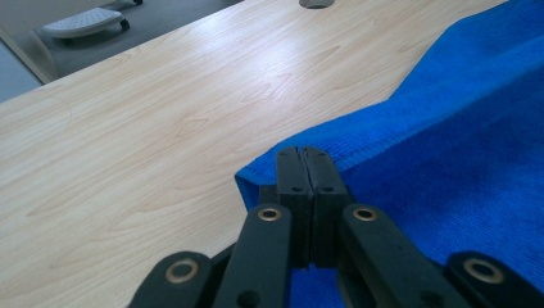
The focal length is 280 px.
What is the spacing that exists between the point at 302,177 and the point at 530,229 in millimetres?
173

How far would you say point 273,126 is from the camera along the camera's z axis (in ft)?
0.805

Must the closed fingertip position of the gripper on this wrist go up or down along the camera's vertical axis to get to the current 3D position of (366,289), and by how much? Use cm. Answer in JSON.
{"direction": "down", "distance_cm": 2.4}

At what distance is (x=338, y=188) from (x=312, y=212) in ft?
0.033

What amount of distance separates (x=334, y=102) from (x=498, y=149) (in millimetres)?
129

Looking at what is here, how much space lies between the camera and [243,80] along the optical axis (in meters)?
0.291

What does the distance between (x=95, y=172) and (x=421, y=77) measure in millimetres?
298

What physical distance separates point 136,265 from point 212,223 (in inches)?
2.12

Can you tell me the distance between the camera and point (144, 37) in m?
1.543

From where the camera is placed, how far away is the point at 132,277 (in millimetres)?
175

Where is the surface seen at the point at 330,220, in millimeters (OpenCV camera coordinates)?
(16, 18, 77)

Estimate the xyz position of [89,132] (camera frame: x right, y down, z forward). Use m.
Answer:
(-0.175, -0.020, 0.264)

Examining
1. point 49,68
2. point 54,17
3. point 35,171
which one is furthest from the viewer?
point 49,68

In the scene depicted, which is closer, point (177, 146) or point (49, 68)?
point (177, 146)

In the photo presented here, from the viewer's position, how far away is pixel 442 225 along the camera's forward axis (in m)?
0.175

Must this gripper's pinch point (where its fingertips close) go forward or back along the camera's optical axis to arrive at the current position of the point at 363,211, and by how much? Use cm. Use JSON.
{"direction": "back", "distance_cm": 4.2}

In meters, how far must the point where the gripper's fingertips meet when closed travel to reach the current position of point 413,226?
0.109

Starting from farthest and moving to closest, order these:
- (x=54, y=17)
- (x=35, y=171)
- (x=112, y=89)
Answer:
(x=54, y=17) > (x=112, y=89) > (x=35, y=171)

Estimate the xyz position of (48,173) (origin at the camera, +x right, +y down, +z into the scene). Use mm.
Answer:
(-192, 17, 236)

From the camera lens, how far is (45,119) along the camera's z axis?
28.2 cm

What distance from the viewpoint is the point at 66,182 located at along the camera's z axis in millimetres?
229

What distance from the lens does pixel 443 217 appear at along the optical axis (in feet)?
0.584

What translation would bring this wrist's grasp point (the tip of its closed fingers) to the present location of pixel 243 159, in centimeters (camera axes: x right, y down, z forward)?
(-3.3, -0.3, 11.2)

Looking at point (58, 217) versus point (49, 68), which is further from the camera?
point (49, 68)

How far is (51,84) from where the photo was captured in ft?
1.056

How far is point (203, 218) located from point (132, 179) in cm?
7.5

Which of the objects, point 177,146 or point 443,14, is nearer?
point 177,146
